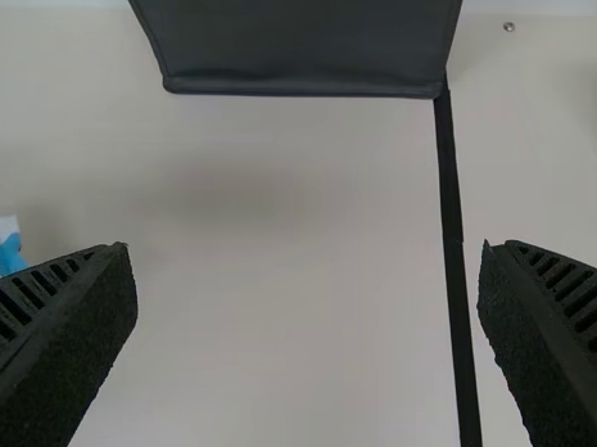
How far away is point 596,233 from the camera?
454 mm

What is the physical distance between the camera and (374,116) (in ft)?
1.72

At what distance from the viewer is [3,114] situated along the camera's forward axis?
21.79 inches

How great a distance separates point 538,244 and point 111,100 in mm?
460

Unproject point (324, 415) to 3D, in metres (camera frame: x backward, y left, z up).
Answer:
(-0.404, -0.021, -0.154)

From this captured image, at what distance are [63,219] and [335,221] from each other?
257 mm

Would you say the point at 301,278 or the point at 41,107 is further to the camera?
the point at 41,107

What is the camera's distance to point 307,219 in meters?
0.48

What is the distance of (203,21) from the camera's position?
0.47 meters

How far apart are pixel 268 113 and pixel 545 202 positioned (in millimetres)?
293

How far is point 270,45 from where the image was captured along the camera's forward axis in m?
0.49

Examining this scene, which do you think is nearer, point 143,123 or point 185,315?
point 185,315

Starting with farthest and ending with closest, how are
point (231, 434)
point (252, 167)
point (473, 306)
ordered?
1. point (252, 167)
2. point (473, 306)
3. point (231, 434)

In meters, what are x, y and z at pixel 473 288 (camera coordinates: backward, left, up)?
(-0.438, -0.156, -0.058)

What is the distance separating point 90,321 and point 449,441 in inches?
14.41

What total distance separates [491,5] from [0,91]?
0.56 meters

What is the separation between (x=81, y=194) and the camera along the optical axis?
50.6cm

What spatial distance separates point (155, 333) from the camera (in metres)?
0.44

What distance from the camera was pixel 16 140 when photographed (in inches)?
21.17

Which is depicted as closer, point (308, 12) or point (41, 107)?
point (308, 12)

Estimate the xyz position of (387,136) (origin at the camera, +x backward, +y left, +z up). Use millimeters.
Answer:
(-514, -92, 89)

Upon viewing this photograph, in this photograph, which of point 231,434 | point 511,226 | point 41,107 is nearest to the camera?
point 231,434
